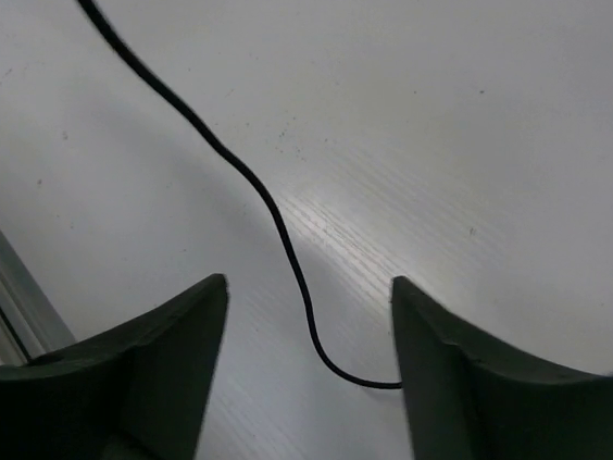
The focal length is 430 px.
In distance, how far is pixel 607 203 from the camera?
19.2cm

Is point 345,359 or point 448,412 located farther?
point 345,359

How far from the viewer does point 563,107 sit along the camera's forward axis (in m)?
0.21

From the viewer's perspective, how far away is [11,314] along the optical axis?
294 mm

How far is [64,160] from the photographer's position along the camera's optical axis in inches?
12.88

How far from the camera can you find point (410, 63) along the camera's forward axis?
0.830 feet

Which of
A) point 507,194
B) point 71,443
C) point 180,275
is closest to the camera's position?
point 71,443

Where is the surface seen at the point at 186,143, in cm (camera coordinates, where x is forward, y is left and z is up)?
(29.2, 8.1, 5.9)

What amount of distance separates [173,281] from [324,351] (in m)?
0.10

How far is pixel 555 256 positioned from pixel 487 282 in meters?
0.03

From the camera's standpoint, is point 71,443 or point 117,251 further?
point 117,251

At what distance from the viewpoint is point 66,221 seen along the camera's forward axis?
305mm

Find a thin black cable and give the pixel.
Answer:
(276,214)

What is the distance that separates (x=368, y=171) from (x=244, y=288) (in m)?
0.10

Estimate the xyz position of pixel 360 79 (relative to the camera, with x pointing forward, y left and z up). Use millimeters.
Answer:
(261, -33, 92)

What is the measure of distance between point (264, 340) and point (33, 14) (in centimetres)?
39.6

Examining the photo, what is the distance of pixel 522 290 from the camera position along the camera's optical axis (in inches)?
7.57

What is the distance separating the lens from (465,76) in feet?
0.78
